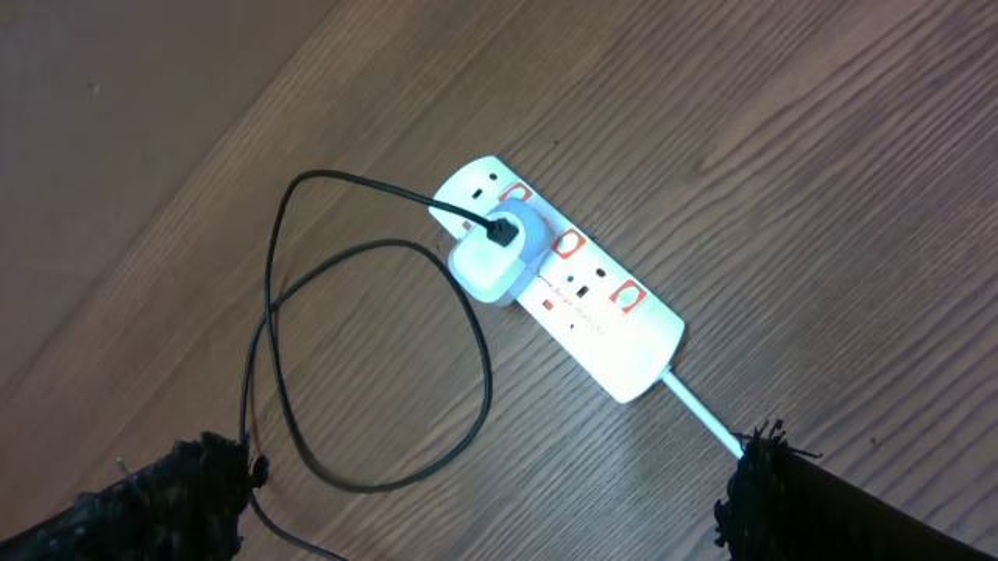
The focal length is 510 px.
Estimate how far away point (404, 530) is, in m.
0.37
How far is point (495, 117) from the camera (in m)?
0.41
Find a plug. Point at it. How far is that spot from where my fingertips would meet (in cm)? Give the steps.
Where the fingertips would meet: pixel (493, 464), depth ≈ 9.5 cm
Plug: pixel (496, 256), depth ≈ 32.6 cm
Ahead = object depth - fingertip depth = 32.6 - 9.5 = 23.1 cm
Right of the fingertips ≈ 0.2 cm
Down from the fingertips ≈ -4.9 cm
Distance = sqrt(ahead^2 + right^2 + down^2) = sqrt(23.1^2 + 0.2^2 + (-4.9)^2) = 23.6 cm
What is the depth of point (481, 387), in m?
0.37
